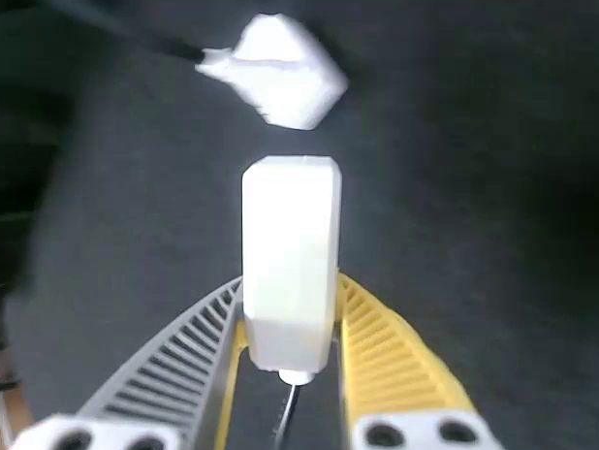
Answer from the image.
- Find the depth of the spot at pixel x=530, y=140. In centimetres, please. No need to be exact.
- around 15 cm
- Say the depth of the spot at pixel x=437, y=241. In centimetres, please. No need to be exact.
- around 17 cm
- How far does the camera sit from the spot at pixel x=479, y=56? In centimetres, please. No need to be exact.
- around 16 cm
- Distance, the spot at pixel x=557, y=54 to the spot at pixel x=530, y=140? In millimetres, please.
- around 28 mm
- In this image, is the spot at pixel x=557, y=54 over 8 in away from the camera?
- no
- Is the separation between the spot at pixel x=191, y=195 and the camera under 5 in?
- no
